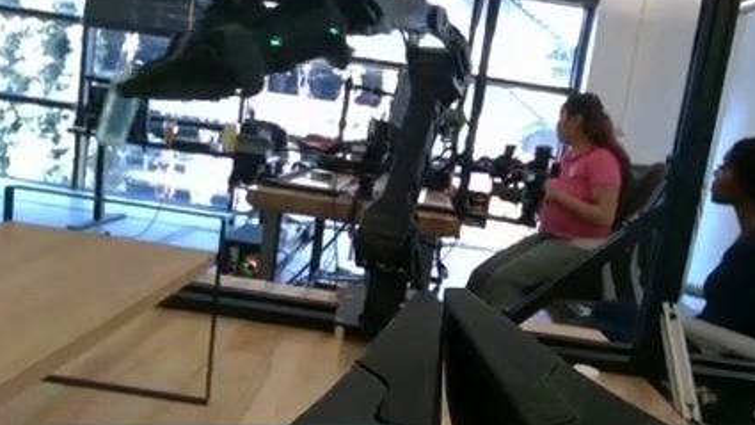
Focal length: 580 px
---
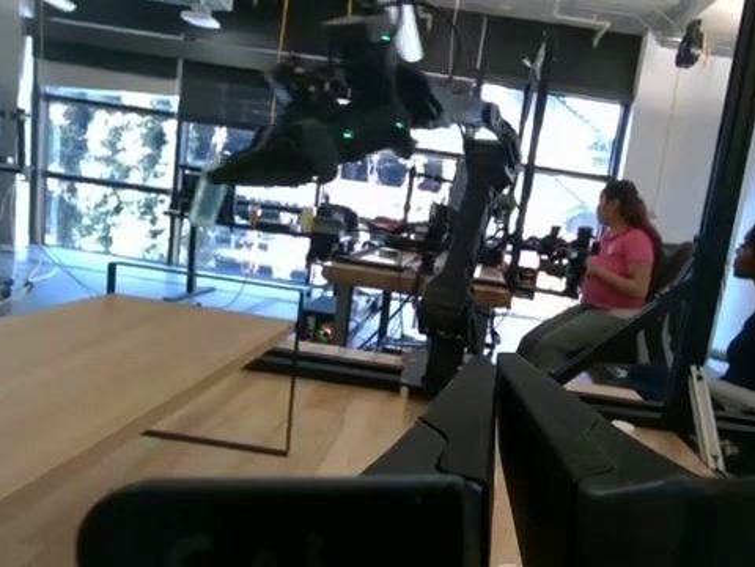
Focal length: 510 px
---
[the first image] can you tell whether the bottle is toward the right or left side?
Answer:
left
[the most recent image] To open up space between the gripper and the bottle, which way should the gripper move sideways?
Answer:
right
